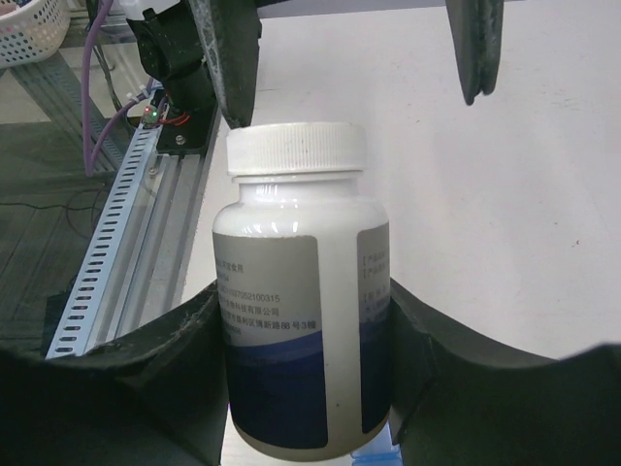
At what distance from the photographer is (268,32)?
65.1cm

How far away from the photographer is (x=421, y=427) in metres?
0.084

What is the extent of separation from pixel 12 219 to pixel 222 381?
1.603 meters

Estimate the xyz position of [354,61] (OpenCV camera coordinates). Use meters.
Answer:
(0.066, -0.270, 0.584)

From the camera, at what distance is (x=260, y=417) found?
9.8 centimetres

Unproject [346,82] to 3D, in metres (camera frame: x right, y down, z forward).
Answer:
(0.052, -0.227, 0.557)

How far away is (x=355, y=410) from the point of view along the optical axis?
0.318 feet

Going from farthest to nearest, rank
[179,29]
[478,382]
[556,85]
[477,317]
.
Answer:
1. [556,85]
2. [179,29]
3. [477,317]
4. [478,382]

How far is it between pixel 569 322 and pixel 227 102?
0.366m

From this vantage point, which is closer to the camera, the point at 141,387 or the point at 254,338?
the point at 141,387

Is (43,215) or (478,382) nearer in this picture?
(478,382)

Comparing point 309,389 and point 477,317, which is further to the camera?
point 477,317

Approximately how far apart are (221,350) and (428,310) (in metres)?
0.060

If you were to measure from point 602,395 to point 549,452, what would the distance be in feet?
0.038

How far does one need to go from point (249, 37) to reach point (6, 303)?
143.1 centimetres

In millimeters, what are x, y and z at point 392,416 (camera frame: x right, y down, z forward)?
(24, 53, 110)

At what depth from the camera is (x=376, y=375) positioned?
0.100 metres

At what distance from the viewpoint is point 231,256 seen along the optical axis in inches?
3.73

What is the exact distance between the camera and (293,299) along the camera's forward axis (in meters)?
0.088

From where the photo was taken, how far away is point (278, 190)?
3.52 inches

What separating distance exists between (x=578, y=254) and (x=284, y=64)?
47.8 cm

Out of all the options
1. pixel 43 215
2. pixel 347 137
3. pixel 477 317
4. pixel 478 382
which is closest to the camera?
pixel 478 382

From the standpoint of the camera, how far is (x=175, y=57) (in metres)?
0.447
